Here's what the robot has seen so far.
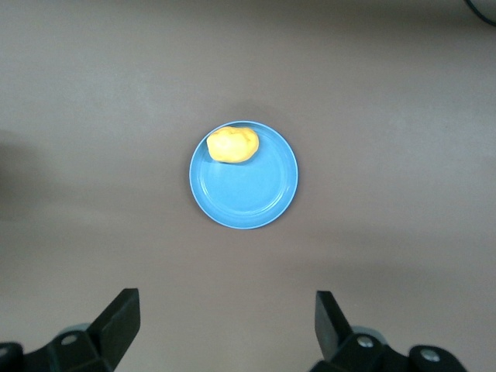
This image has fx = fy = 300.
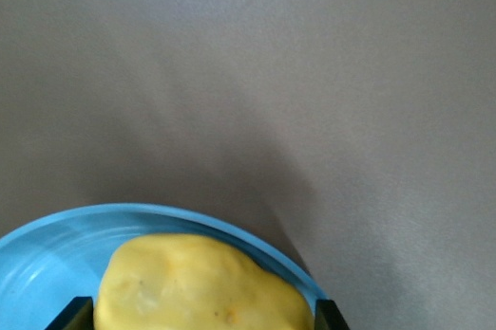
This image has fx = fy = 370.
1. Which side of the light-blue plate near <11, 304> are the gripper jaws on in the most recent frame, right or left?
right
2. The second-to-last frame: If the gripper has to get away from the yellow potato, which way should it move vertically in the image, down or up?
down
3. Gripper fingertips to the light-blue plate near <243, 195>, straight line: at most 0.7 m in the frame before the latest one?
yep
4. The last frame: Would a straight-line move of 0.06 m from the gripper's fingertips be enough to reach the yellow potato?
yep
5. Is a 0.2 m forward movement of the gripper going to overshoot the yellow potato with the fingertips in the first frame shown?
nope
